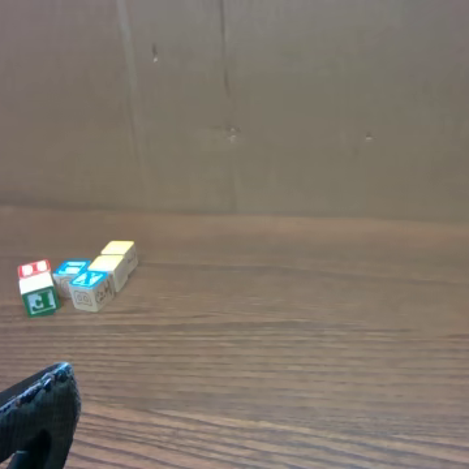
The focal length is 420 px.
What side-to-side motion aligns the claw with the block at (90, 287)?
0.190 m left

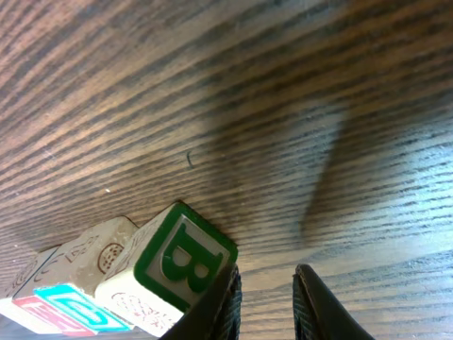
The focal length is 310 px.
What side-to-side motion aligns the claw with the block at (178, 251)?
0.027 m left

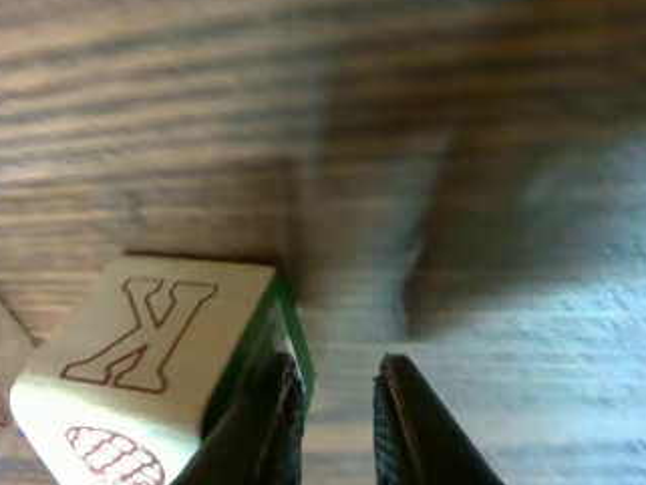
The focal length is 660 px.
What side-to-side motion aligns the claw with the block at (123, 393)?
0.027 m left

